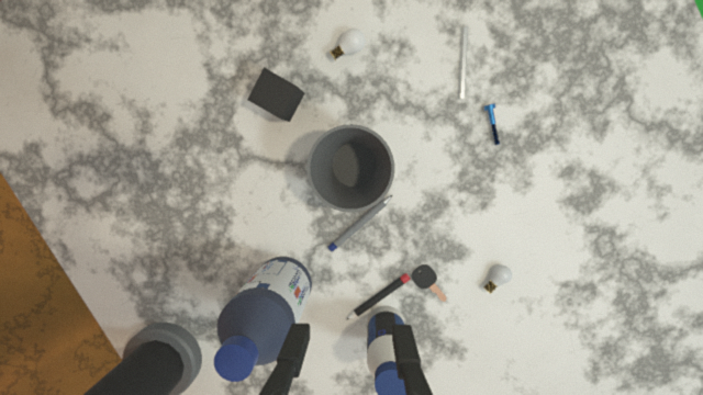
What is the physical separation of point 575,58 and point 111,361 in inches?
31.89

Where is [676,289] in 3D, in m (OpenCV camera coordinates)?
(0.365, 0.103, 0.409)

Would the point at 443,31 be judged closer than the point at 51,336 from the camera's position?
Yes

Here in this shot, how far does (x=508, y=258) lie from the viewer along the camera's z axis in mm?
413

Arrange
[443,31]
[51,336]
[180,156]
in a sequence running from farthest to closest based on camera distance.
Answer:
[51,336], [180,156], [443,31]

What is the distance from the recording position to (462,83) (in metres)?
0.39

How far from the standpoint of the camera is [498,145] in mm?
397

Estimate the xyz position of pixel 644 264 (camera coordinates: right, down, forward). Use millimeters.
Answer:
(327, 76, 407)

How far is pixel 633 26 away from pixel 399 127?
0.849 feet

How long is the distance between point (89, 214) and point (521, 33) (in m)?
0.53

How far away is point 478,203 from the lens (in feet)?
1.33

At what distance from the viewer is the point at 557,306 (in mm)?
418

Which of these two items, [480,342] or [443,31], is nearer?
[443,31]

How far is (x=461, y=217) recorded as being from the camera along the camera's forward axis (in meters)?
0.41

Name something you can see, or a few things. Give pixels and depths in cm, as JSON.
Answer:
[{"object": "key", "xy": [427, 280], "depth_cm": 41.8}, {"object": "block", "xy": [276, 94], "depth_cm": 35.7}, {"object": "pen", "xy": [358, 224], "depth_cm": 40.8}, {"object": "bottle", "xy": [260, 317], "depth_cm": 30.0}, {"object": "bulb", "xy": [499, 278], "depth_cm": 39.8}, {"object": "cup", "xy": [350, 168], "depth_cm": 40.4}]

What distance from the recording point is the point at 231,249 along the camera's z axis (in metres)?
0.43

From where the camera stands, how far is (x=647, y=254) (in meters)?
0.41

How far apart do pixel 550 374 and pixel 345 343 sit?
0.803ft
